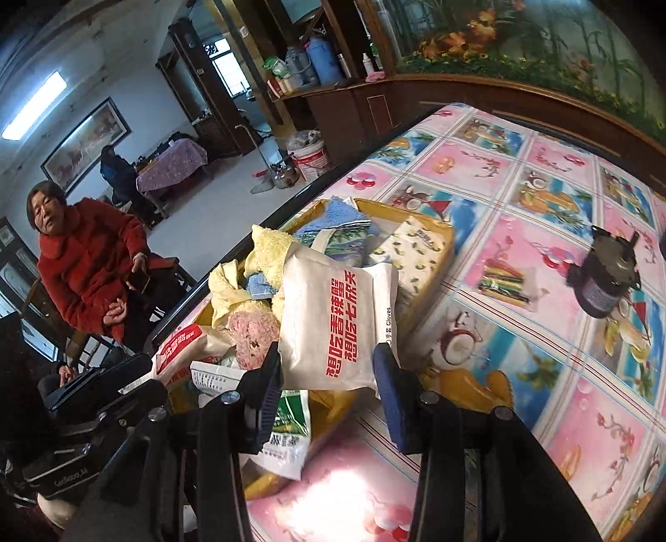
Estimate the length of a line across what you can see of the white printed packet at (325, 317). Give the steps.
Physical size ≈ 5.7 cm
Edge pixels: (282, 316), (393, 319)
Apparent size = sqrt((393 - 282)^2 + (319 - 316)^2) = 111 px
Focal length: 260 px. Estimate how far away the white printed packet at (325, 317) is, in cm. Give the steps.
Depth = focal length * physical size / apparent size = 260 * 5.7 / 111 = 13.4 cm
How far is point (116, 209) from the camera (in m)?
0.82
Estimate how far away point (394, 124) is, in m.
1.28
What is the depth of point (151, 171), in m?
2.49
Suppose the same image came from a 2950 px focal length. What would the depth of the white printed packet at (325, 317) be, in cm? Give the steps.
Depth = focal length * physical size / apparent size = 2950 * 5.7 / 111 = 151.5 cm
